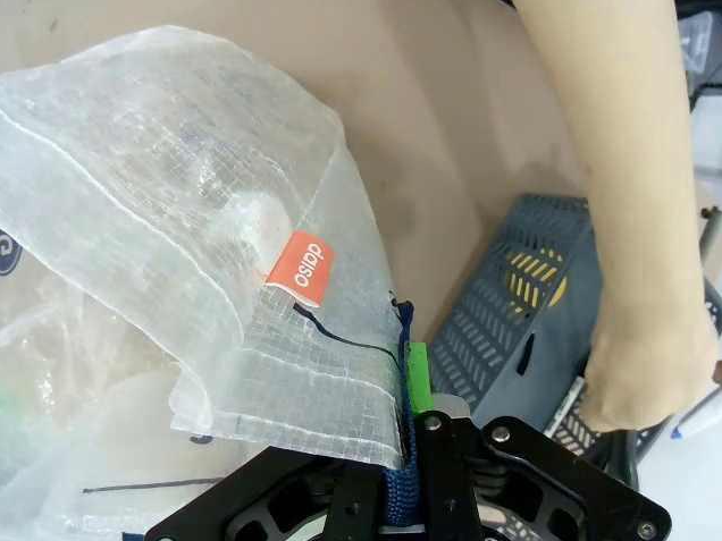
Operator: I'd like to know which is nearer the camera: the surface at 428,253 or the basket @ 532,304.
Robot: The basket @ 532,304 is closest.
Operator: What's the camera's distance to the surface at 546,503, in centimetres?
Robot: 7.8 cm or so.
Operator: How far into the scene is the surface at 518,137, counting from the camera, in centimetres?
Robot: 34.7 cm, roughly.
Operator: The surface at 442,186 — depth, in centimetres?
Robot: Close to 35.0 cm.
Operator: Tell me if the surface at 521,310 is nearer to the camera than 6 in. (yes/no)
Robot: No
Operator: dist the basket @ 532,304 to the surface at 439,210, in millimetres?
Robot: Looks like 126 mm.
